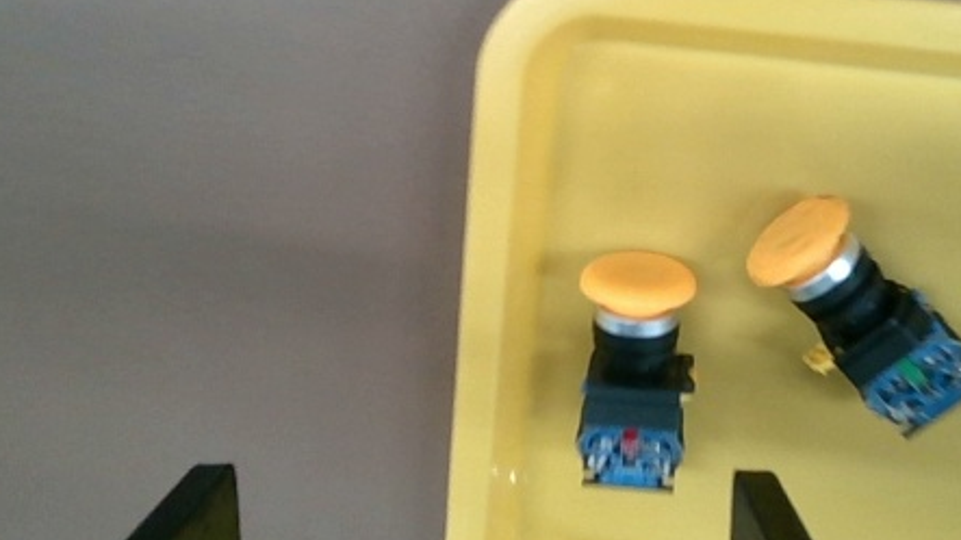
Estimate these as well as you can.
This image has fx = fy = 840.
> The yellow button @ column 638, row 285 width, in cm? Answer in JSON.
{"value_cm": 4}
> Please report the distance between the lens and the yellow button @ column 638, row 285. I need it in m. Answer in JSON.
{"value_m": 0.27}
